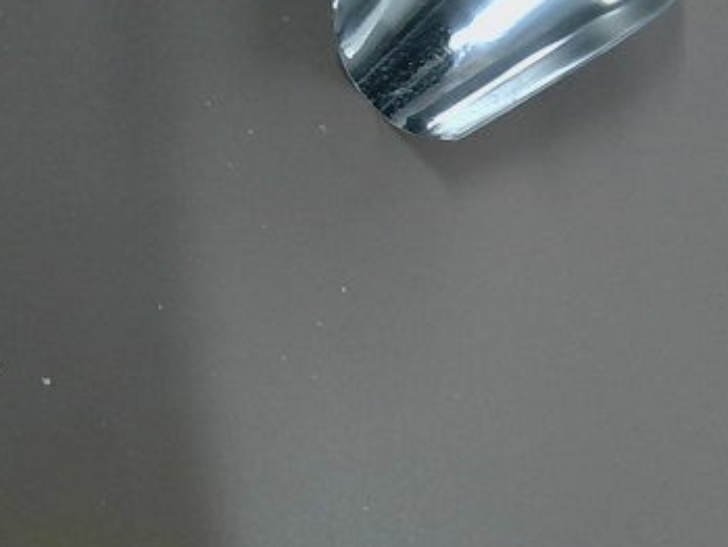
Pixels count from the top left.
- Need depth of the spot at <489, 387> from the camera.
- Depth: 37.6 cm.
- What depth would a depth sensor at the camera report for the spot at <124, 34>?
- Maybe 37.0 cm.
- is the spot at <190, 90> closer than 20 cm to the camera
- No.
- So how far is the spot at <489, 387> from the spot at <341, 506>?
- The distance is about 7.4 cm.
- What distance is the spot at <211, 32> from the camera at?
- Maybe 36.9 cm.
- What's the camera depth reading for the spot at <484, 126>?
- I'd estimate 37.0 cm.
